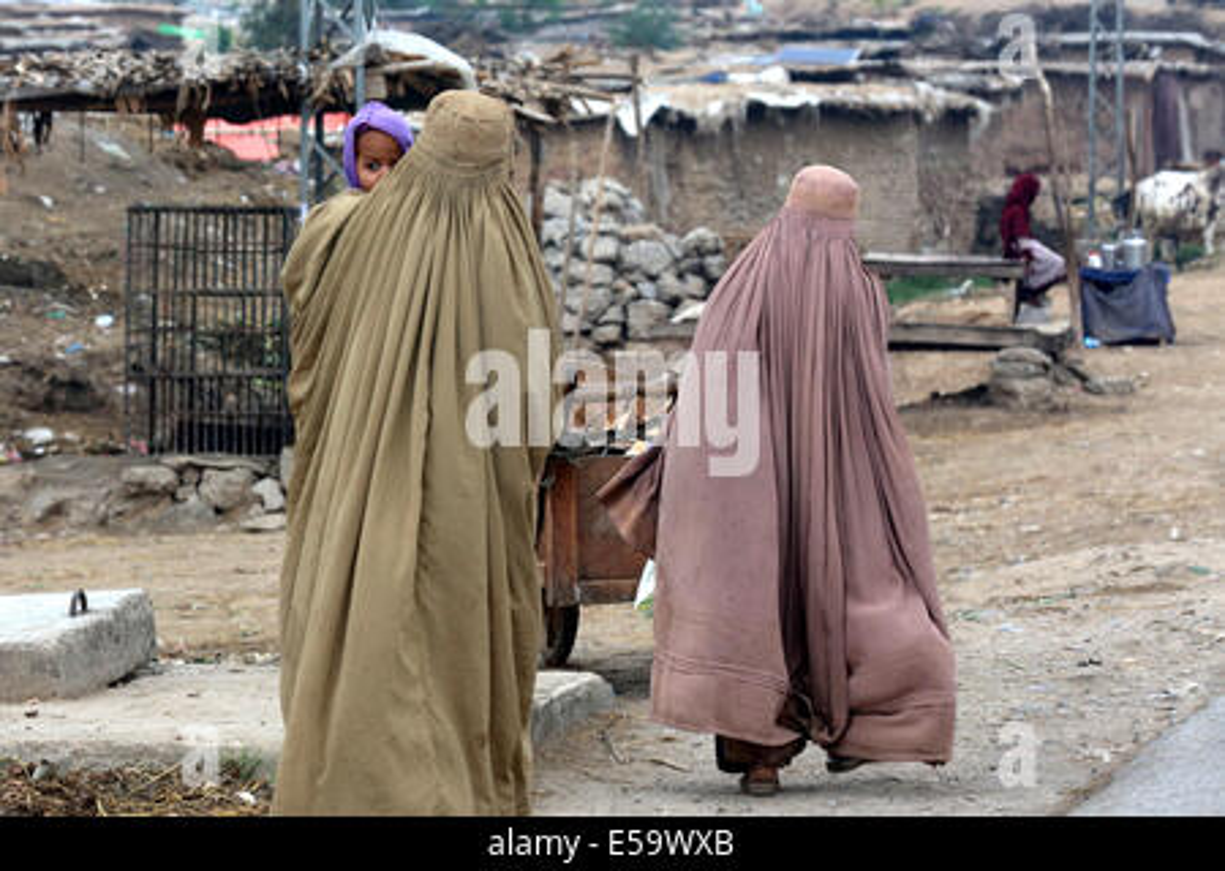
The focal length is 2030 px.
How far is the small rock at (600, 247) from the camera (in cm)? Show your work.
Endpoints: (580, 249), (620, 249)
True size ≈ 35.7 cm
Size in the image = 620 - 580 = 40 px
Depth = focal length × true size / size in the image = 2030 × 35.7 / 40 = 1811.8 cm
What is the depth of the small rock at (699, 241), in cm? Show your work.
Endpoints: (679, 242), (724, 243)
True size ≈ 41.6 cm
Size in the image = √((724 - 679)² + (243 - 242)²) = 45 px
Depth = focal length × true size / size in the image = 2030 × 41.6 / 45 = 1876.6 cm
